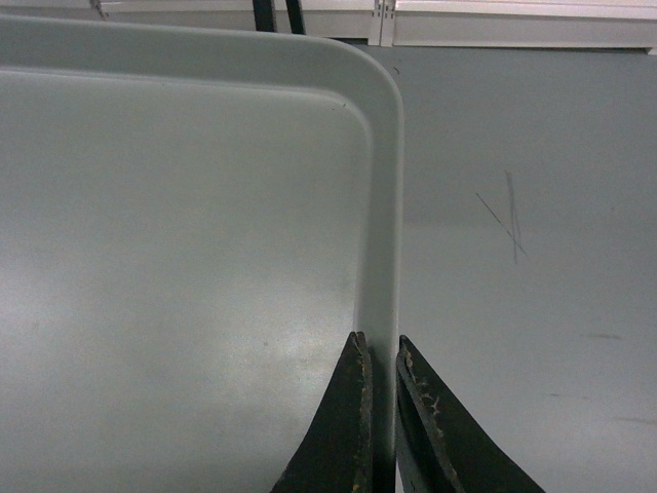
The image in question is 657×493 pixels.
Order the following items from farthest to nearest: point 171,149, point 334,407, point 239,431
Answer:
point 171,149, point 239,431, point 334,407

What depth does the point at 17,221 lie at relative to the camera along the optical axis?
0.12m

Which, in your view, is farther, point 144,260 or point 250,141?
point 250,141

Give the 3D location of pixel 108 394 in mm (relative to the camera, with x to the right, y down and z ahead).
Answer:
(-55, 35, 100)

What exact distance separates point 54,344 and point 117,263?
2.5 cm

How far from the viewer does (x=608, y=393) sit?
33.04 inches

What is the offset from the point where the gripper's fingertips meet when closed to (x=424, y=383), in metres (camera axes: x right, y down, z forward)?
(0.008, 0.002, -0.022)

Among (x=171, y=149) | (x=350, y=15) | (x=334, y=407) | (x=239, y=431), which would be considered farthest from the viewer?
(x=350, y=15)

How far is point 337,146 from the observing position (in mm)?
135

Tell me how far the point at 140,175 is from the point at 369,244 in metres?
0.07

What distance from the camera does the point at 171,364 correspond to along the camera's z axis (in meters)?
0.10

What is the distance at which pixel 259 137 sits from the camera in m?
0.14

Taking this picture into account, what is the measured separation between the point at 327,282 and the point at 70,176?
8.8cm

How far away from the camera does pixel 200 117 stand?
5.46 inches

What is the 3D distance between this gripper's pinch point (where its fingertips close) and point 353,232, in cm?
3.6

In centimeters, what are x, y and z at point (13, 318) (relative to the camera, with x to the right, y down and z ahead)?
(-8.4, 1.7, 10.6)

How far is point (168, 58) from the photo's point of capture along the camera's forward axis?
0.14 m

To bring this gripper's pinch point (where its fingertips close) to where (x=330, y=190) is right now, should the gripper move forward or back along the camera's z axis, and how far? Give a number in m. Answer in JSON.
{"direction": "forward", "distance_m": 0.027}

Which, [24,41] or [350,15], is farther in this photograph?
[350,15]

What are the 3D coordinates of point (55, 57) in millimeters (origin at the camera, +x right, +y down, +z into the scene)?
(-95, -67, 139)

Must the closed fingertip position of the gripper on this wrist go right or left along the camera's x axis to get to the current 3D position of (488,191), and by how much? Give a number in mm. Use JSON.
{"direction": "right", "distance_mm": 398}

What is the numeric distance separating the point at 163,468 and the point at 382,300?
2.51 inches

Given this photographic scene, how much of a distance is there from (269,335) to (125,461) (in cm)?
4.3

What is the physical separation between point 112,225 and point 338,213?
0.218ft

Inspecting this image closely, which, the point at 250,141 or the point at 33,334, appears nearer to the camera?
the point at 33,334

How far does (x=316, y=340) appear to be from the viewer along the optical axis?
0.346ft

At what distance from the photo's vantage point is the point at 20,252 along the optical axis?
11.5cm
